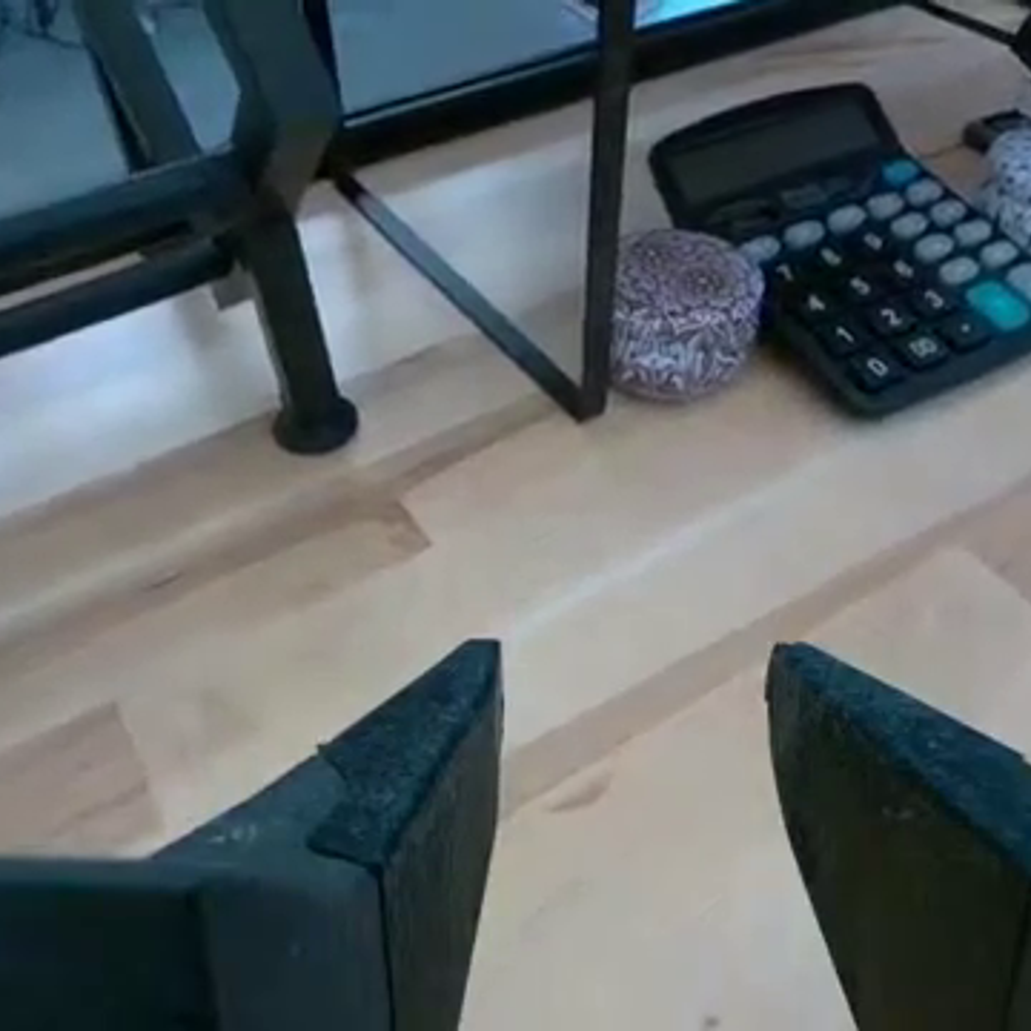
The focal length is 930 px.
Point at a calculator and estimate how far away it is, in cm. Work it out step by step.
Location: (912, 299)
Endpoints: (718, 115), (981, 374)
Span in the image = √((981 - 718)² + (374 - 115)²) = 369 px
Real span ≈ 15.0 cm
Distance = focal length × real span / span in the image = 930 × 15.0 / 369 = 37.8 cm
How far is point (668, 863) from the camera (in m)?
0.232
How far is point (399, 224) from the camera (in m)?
0.420
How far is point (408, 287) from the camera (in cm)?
39.1
